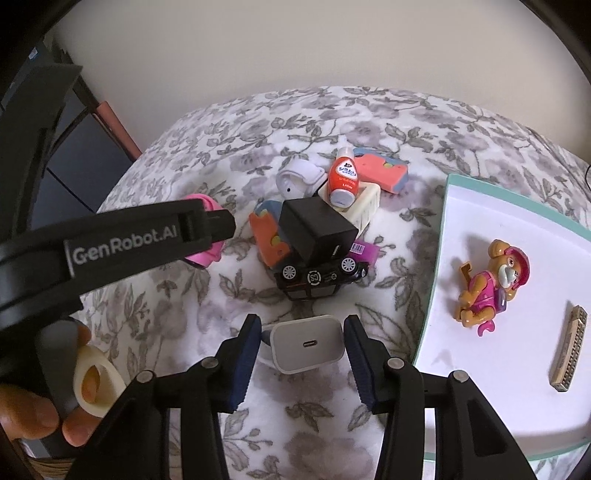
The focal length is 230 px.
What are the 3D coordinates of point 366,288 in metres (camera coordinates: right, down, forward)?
(0.054, 0.023, 0.179)

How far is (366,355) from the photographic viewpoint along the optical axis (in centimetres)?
8.2

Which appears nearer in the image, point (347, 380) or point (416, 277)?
point (347, 380)

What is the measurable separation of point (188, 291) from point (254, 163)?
0.654ft

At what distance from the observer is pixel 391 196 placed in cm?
21.3

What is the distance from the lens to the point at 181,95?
607mm

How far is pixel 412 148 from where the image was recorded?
0.238 m

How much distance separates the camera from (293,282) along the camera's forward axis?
16.8cm

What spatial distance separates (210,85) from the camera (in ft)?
1.729

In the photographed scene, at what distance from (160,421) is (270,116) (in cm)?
47.6

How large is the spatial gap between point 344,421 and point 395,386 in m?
0.100

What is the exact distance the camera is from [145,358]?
0.666 ft

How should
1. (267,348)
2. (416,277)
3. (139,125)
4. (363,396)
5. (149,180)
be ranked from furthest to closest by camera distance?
1. (139,125)
2. (149,180)
3. (416,277)
4. (267,348)
5. (363,396)

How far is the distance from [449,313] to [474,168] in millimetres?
188

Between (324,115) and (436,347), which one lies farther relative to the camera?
(324,115)

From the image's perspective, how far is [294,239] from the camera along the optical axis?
0.174 metres

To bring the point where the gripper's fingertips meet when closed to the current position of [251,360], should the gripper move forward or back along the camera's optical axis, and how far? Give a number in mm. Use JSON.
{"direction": "back", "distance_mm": 37}

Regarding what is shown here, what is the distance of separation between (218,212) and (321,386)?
0.142 m

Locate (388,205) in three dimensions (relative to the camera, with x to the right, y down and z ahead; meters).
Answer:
(0.089, -0.054, 0.210)

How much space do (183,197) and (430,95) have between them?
49.2 cm

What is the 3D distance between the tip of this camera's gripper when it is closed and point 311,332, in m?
0.017

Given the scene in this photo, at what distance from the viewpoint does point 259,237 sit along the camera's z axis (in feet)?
0.690

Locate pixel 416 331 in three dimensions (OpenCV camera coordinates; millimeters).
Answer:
(89, 54, 151)

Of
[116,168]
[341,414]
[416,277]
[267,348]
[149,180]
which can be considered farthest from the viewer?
[116,168]

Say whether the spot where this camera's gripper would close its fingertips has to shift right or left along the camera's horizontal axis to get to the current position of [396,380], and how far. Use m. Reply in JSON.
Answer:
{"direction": "right", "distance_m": 0.033}

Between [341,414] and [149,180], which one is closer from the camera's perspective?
[341,414]

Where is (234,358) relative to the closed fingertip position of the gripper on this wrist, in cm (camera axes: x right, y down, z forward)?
(-2.6, 0.1, -5.0)
